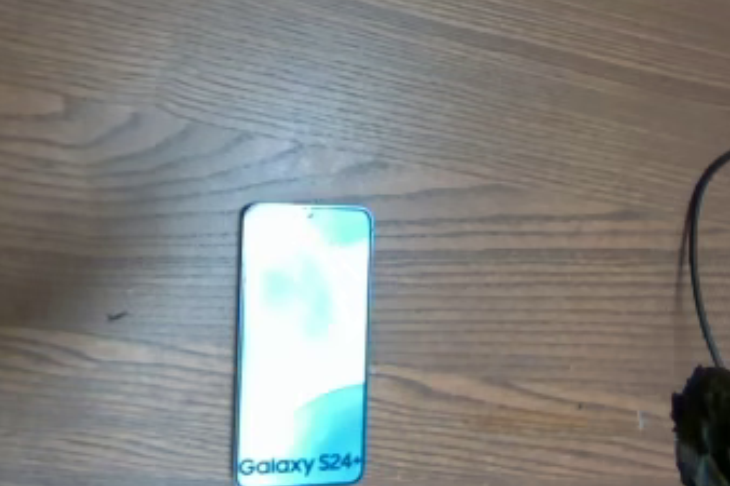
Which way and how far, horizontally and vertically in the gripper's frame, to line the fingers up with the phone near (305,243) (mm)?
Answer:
6 mm to the right, then 142 mm down.
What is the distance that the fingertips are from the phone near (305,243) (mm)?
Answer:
297 mm.
